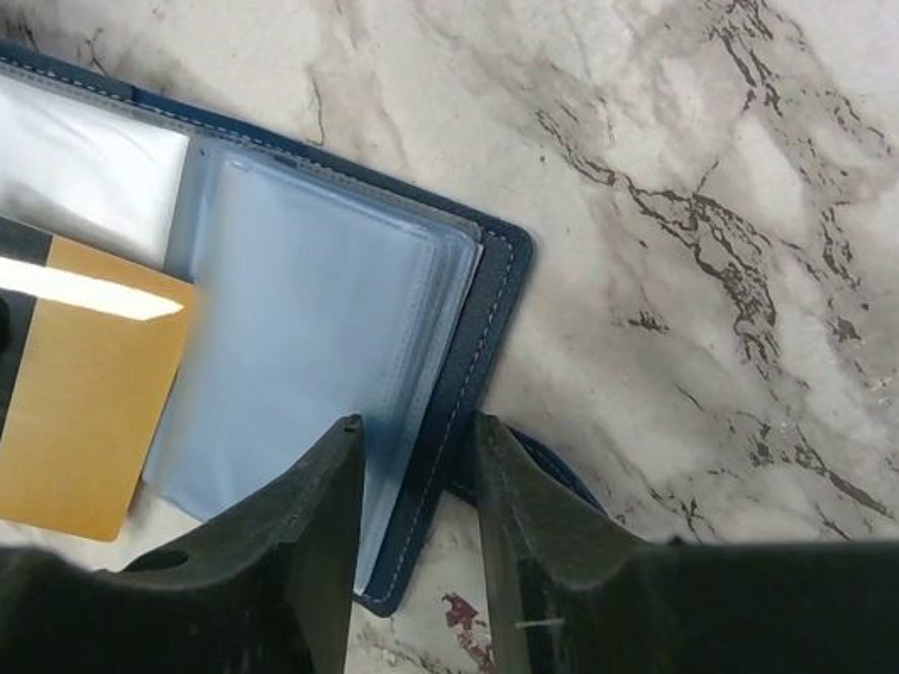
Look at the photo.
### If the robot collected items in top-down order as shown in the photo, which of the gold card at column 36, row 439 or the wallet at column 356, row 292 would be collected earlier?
the wallet

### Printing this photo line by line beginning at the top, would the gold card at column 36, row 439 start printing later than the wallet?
yes

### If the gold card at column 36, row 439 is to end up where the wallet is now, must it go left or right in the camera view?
right

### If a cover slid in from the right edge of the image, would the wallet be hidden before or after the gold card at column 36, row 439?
before

